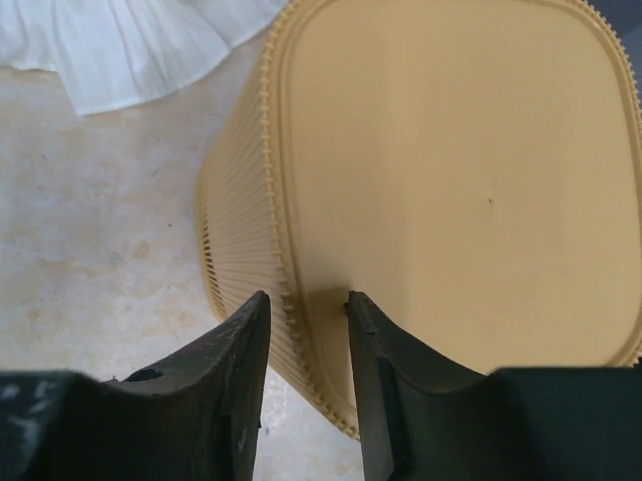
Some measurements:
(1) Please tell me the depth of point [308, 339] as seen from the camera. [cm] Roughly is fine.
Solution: 15 cm
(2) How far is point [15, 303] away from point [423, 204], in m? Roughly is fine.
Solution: 0.39 m
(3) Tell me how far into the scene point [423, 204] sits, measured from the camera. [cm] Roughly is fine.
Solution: 17 cm
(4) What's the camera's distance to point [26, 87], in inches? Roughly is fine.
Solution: 15 in
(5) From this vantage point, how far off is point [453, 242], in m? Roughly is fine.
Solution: 0.17 m
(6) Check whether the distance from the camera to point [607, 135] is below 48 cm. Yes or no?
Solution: yes
